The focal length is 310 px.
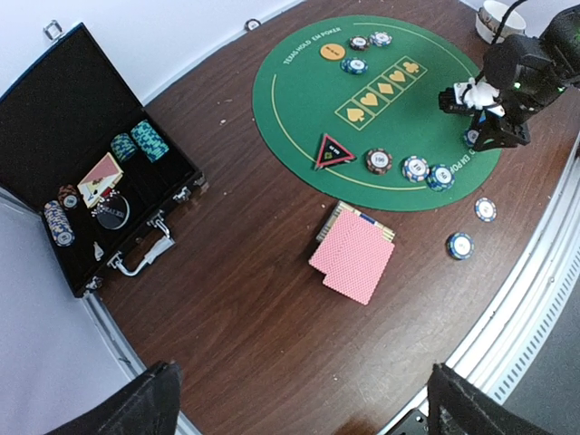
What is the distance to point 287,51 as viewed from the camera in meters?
0.551

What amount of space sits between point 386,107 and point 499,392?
50.4 cm

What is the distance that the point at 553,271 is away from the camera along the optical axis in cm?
38.5

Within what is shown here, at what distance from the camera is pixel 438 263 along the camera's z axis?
0.411 meters

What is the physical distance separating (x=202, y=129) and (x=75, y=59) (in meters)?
0.264

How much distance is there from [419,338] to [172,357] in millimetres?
355

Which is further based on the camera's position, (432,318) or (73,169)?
(73,169)

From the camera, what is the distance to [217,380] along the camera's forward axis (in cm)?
38.3

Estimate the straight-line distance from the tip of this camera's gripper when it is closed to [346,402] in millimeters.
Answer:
334

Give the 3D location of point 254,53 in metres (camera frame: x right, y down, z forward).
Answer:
(-0.091, -0.362, 0.560)

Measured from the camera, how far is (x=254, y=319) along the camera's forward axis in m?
0.407

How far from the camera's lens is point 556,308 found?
0.365 m

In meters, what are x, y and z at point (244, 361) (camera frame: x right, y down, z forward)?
(-0.074, 0.185, 0.390)

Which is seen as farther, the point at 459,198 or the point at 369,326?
the point at 459,198

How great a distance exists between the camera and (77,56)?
0.350 metres

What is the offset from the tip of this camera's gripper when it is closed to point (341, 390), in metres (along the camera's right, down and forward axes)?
(0.058, 0.167, 0.276)

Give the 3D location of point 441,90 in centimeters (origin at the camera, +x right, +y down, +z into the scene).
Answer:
(27.7, -26.3, 50.2)

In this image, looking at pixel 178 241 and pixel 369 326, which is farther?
pixel 178 241

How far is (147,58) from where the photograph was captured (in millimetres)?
493

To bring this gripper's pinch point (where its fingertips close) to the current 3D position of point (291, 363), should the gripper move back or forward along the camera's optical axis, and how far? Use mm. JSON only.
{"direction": "forward", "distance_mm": 292}

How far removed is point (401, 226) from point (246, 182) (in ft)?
0.800

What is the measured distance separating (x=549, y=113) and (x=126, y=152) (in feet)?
2.823

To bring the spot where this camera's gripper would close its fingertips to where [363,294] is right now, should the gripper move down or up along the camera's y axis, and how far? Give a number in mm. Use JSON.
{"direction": "down", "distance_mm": 32}

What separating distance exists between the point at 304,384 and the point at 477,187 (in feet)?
1.325

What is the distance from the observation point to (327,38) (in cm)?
55.8
